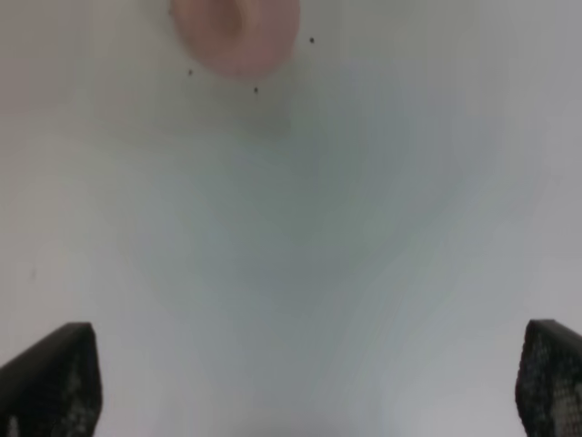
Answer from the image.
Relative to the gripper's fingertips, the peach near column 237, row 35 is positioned 2.4 centimeters left, 5.1 centimeters up and 19.3 centimeters forward.
